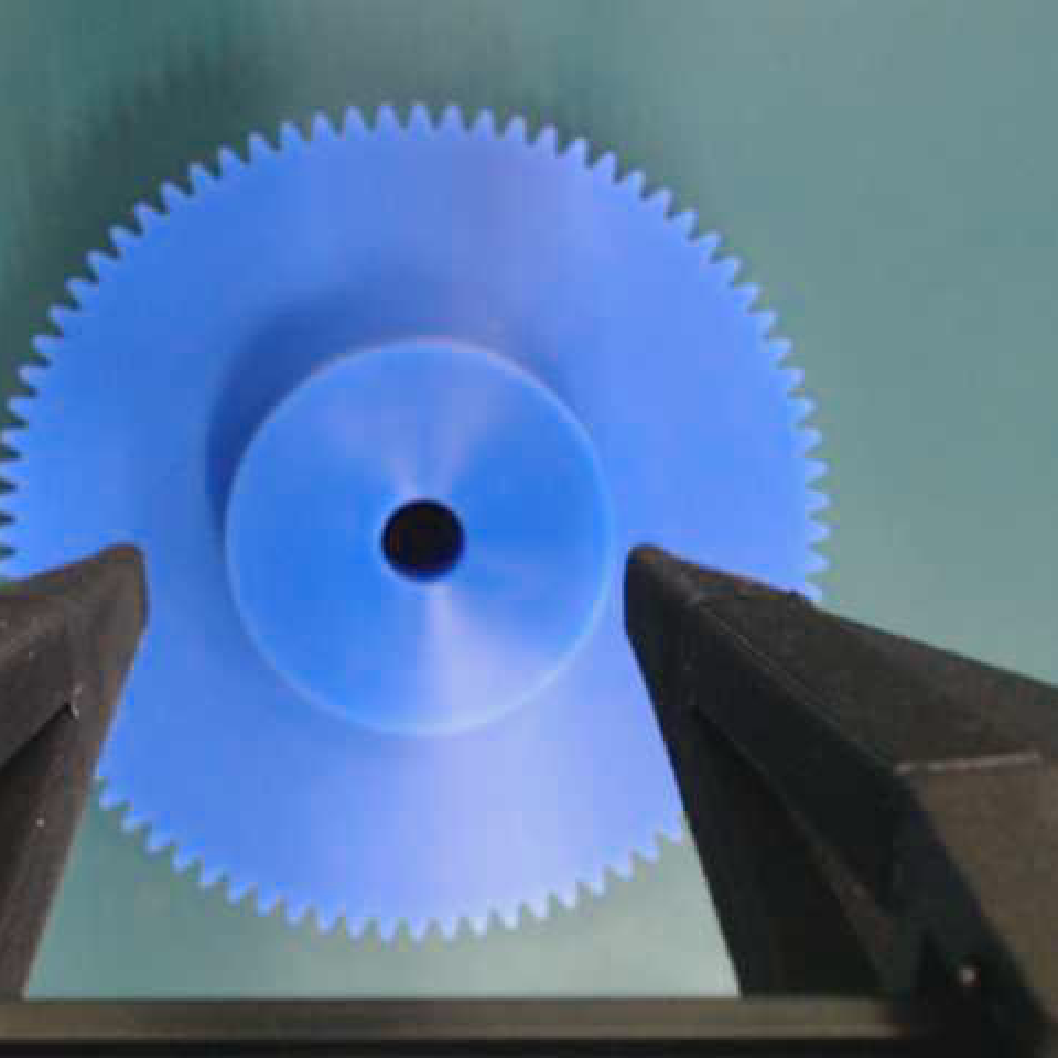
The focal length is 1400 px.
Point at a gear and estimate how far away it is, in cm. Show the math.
Location: (411, 519)
Edge pixels: (201, 872), (594, 162)
Size in pixels = √((594 − 201)² + (872 − 162)²) = 812 px
True size ≈ 11.5 cm
Depth = focal length × true size ÷ size in pixels = 1400 × 11.5 ÷ 812 = 19.8 cm
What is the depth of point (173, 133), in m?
0.209
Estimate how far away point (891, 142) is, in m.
0.218
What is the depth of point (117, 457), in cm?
19.7
